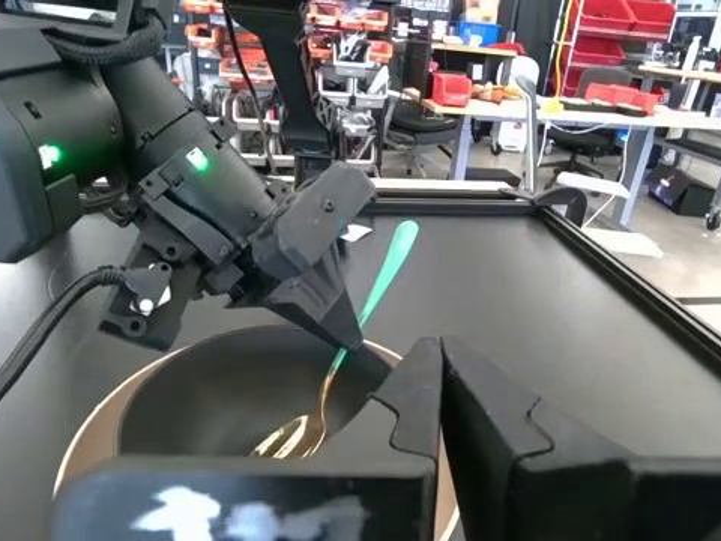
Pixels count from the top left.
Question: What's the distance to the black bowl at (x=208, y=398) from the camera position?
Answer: around 30.0 cm

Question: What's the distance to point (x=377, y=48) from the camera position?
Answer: around 213.5 cm

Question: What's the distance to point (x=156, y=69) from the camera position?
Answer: around 23.4 cm

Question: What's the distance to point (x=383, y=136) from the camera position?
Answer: around 230.4 cm

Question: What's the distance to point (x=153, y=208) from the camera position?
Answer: around 22.8 cm

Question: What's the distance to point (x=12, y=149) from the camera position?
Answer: around 16.0 cm

